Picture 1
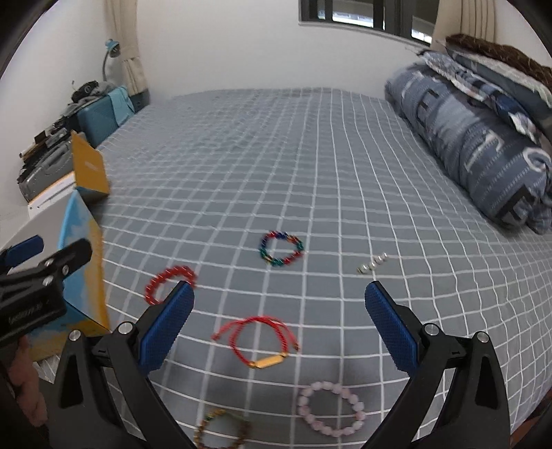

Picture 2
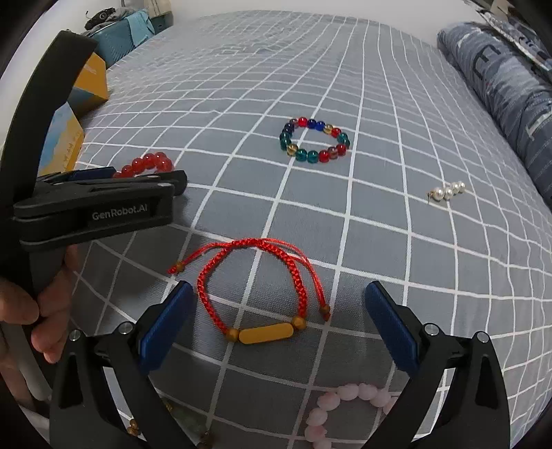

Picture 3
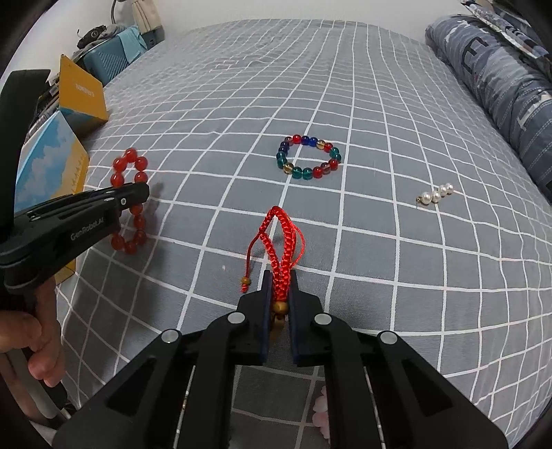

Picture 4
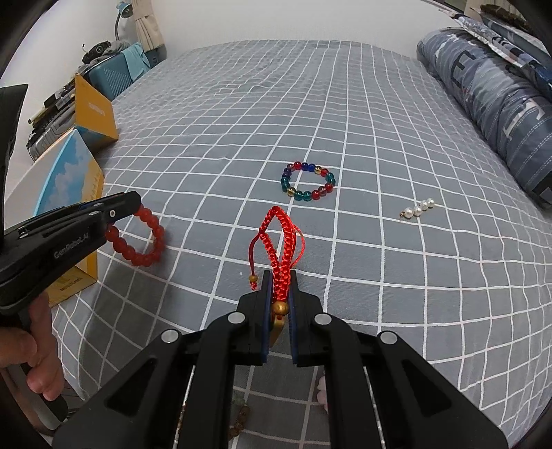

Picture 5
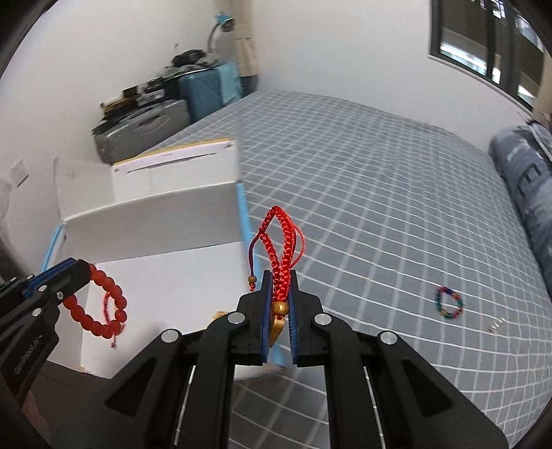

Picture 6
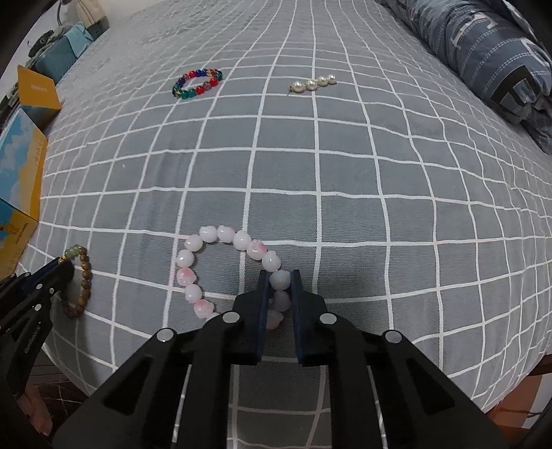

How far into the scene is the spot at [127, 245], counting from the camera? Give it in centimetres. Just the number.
13.2
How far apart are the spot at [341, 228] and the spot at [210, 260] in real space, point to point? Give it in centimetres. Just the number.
8.8
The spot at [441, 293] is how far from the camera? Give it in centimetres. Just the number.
12.1
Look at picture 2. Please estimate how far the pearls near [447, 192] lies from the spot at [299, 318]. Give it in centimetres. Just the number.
16.9
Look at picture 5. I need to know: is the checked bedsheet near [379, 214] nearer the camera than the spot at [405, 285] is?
no
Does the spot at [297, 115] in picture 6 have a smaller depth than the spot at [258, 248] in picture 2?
no
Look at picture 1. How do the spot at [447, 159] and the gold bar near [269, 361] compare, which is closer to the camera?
gold bar near [269, 361]
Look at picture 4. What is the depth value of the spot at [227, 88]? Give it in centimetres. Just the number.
49.9
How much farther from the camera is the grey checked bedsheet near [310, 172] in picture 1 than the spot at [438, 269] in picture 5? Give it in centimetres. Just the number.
16.9
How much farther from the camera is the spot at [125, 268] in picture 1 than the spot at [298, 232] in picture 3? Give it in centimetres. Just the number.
11.5
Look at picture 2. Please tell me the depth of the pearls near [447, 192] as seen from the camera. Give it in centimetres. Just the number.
15.0
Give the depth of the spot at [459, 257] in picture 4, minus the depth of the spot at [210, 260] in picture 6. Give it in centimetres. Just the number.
4.4
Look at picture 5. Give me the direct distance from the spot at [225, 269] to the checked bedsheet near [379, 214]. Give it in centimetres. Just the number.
33.5
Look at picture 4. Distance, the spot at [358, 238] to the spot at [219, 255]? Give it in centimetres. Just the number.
13.6
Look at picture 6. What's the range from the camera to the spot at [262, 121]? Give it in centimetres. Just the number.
17.0
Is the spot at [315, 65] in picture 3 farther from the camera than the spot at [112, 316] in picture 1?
yes
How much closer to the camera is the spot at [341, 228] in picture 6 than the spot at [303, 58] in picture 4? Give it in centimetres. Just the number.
49.3
